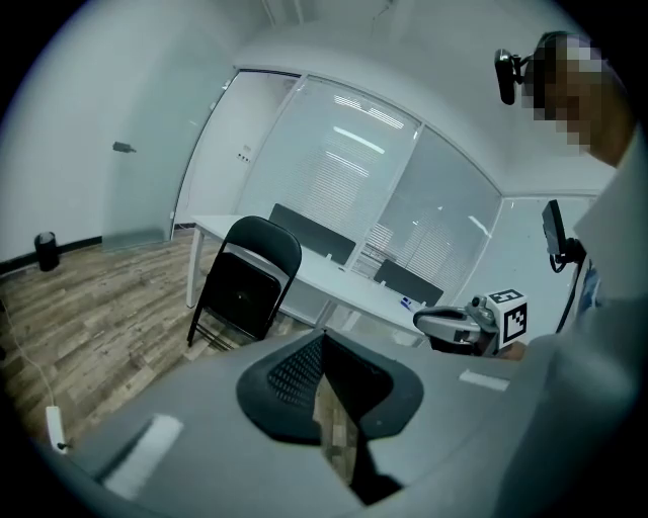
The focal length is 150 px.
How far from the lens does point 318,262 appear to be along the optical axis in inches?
45.52

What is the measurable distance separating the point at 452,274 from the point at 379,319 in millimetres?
1151

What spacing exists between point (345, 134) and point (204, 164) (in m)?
2.057

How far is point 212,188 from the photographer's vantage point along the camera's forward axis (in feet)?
6.984

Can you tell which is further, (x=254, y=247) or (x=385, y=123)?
(x=385, y=123)

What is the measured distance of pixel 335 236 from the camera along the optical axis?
1307mm

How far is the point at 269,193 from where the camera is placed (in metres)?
1.289

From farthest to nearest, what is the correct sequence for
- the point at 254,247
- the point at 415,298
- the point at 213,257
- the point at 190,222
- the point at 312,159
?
the point at 190,222
the point at 213,257
the point at 415,298
the point at 312,159
the point at 254,247

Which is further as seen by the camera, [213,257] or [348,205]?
[213,257]

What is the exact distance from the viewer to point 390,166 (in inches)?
45.70

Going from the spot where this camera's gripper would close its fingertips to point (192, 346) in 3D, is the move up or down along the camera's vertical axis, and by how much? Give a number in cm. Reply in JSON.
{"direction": "down", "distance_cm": 55.3}

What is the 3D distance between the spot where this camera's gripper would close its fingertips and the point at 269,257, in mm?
729

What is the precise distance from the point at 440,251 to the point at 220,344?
6.747 ft

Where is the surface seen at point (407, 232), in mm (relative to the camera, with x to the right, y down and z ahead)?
(772, -222, 1275)

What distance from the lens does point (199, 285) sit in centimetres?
126.0

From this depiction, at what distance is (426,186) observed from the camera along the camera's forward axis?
1168 millimetres

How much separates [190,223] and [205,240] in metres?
0.471

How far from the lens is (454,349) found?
181mm

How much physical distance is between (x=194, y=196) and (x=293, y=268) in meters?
2.345

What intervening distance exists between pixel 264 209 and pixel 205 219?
559mm

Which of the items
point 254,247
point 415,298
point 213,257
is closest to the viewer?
point 254,247

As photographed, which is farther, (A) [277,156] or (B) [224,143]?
(B) [224,143]

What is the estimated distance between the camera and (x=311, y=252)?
131.5cm

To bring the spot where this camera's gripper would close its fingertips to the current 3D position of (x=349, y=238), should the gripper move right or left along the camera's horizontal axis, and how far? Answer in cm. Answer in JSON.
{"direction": "right", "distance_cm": 23.4}

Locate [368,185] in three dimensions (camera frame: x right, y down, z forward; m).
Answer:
(0.393, -0.610, 1.216)

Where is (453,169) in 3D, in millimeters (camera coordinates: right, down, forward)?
(1272, -850, 1098)

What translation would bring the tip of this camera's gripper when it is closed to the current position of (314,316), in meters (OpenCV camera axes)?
(-0.092, 0.588, 1.469)
